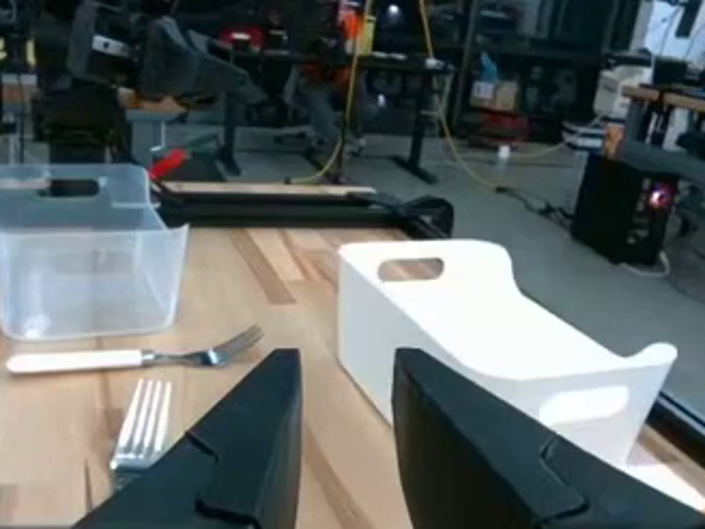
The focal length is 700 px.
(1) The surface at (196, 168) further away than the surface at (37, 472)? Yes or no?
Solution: Yes
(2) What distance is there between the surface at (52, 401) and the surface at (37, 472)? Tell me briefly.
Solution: 0.057 m
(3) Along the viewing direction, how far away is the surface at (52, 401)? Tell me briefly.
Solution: Depth: 0.365 m.
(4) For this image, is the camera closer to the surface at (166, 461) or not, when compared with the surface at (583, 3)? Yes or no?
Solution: Yes
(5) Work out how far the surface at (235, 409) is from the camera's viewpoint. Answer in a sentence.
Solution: That's 0.082 m.
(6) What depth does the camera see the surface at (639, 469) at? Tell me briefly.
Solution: Looks like 0.401 m.
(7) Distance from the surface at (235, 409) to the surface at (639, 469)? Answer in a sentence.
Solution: My estimate is 0.376 m.
